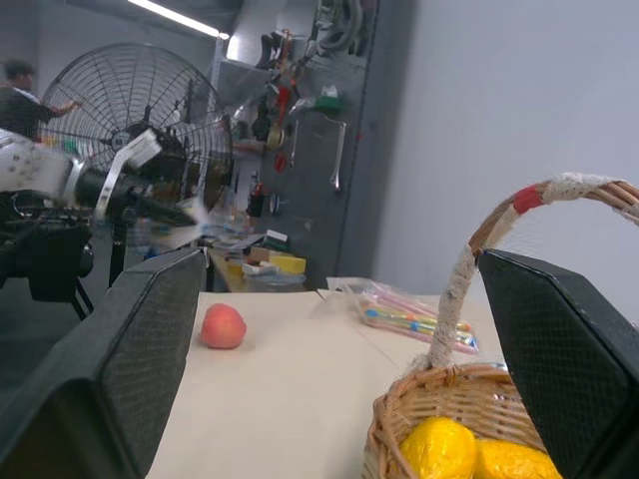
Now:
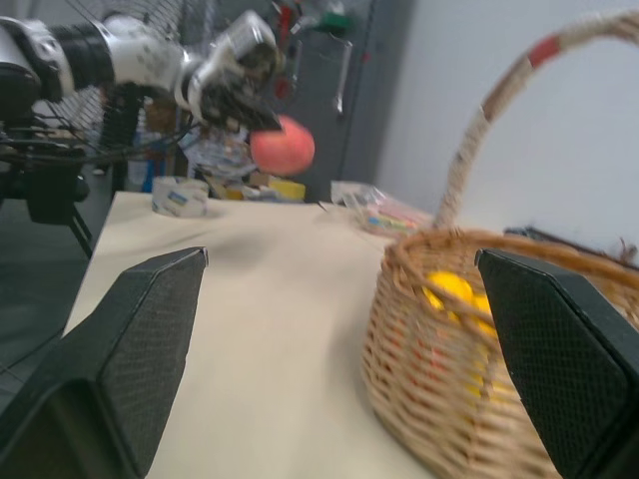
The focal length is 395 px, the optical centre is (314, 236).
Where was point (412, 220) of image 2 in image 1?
[414, 310]
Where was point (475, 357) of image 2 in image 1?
out of view
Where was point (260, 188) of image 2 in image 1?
[260, 264]
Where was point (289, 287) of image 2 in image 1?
[279, 415]
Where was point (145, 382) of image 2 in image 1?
on the gripper
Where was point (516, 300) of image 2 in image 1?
on the gripper
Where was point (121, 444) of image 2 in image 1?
on the gripper
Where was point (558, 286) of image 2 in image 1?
on the gripper
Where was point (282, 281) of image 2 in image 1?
[272, 406]
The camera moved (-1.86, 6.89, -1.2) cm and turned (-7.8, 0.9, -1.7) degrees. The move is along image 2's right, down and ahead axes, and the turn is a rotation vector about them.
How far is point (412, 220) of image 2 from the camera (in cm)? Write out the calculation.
Match in image 1: (414, 310)
Lens distortion: small
Corrected for the turn = (414, 310) rotated by (7.8, -0.9, 1.7) degrees = (404, 258)
Shift in y = 258 - 220 = 38 px
Pixels from centre = 258 - 236 = 22 px
Depth = (focal length * move down - pixels from centre * move ahead) / shift = (395 * 6.89 - 22 * (-1.2)) / 38 = (2721.55 - (-26.4)) / 38 = 2747.95 / 38 = 72.3 cm
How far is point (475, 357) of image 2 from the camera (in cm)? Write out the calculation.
Match in image 1: out of view, so can't triangulate
Depth by eye: about 19.6 cm
